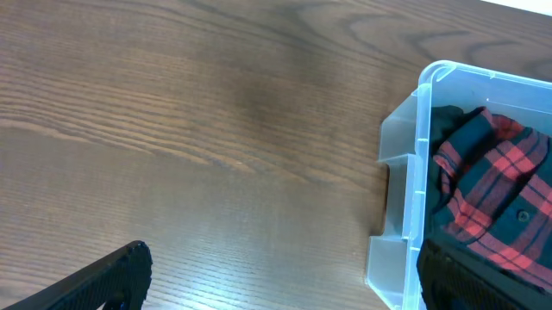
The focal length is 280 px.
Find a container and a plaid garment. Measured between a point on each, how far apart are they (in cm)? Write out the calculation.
Container: at (457, 84), depth ≈ 30.3 cm
Plaid garment: at (493, 160), depth ≈ 29.6 cm
Offset across the image ≈ 9.0 cm
Depth offset = 30.3 − 29.6 = 0.7 cm
Straight-line distance = √(offset across the image² + depth offset²) = √(9.0² + 0.7²) = 9.0 cm
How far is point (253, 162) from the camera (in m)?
0.38
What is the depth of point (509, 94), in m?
0.31
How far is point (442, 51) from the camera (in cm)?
43.6
